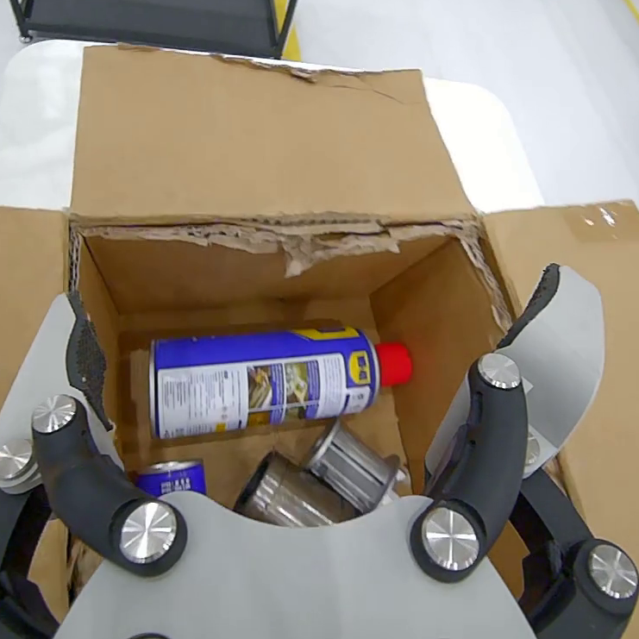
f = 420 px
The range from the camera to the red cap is 0.325 meters.
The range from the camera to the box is 0.242 meters.
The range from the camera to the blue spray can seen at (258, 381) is 0.276 meters.
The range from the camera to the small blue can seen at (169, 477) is 0.263 meters.
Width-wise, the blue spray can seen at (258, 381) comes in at 0.063 meters.
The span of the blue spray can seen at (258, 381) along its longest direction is 0.188 meters.
